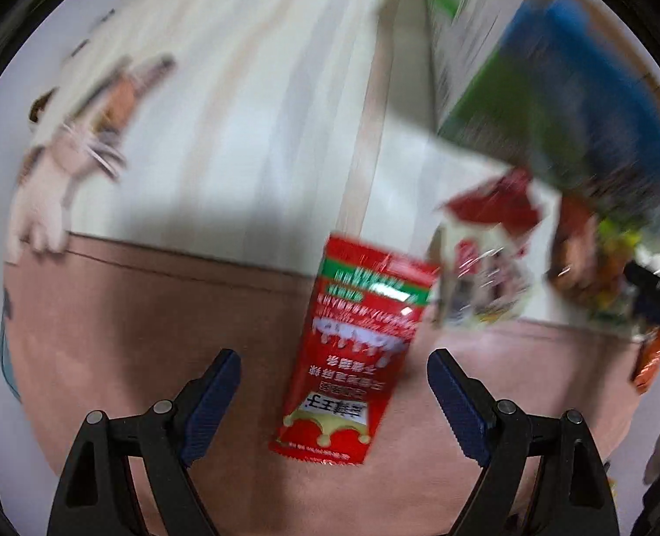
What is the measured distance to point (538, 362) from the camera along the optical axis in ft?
0.419

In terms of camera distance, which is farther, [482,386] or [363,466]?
[363,466]

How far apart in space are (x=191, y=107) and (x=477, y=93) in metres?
0.136

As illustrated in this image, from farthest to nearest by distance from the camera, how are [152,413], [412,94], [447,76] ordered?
1. [412,94]
2. [447,76]
3. [152,413]

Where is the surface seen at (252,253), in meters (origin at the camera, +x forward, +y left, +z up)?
(0.120, 0.035, 0.007)

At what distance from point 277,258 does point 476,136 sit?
120 millimetres

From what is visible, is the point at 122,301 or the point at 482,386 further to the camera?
the point at 122,301

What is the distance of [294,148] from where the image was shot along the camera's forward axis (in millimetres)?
118

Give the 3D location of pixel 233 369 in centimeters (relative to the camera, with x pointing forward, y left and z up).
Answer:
(9.8, 3.9, -4.1)

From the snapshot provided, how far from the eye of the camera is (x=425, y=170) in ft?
0.424

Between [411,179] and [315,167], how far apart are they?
0.049m

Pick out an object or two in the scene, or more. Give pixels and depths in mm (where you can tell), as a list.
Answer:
- red snack packet (353,352)
- striped cream cloth (243,111): 112 mm

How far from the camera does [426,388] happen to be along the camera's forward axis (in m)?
0.128

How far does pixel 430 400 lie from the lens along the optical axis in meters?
0.128

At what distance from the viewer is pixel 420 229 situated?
128mm

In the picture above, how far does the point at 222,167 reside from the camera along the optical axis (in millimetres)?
113

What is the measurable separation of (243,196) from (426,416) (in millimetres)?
150

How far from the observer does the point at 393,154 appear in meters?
0.127
